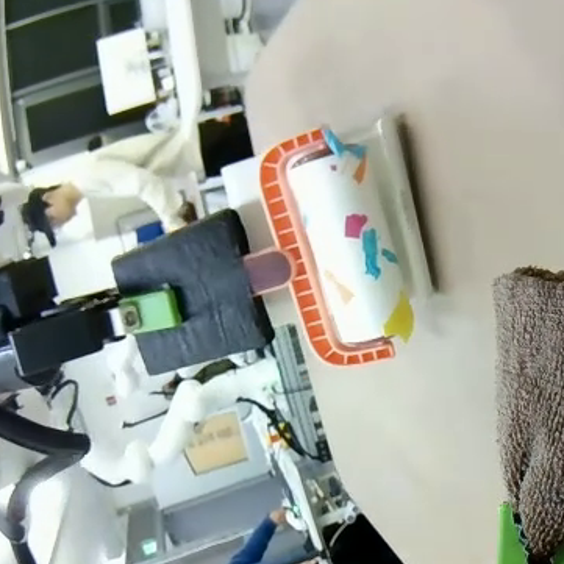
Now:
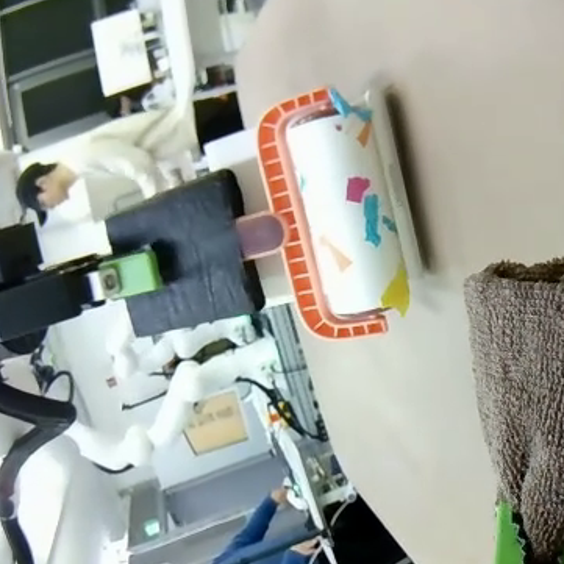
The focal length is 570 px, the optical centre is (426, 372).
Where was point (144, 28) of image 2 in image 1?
[149, 48]
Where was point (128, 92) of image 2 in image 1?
[133, 111]
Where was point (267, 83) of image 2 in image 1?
[278, 107]
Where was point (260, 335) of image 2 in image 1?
[261, 355]
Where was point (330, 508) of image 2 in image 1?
[329, 529]
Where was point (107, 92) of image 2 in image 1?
[111, 111]
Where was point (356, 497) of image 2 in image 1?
[357, 517]
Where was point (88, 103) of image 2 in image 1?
[92, 121]
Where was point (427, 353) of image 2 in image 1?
[433, 371]
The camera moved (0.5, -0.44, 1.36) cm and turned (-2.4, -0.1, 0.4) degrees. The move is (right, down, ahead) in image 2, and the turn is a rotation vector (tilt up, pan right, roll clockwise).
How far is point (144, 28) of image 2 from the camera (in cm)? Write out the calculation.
Same point in image 1: (149, 48)
Lens distortion: too large to triangulate
Depth by eye ≈ 364.2 cm
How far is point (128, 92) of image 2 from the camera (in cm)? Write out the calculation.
Same point in image 1: (133, 111)
Lens distortion: too large to triangulate
Depth by eye ≈ 394.8 cm
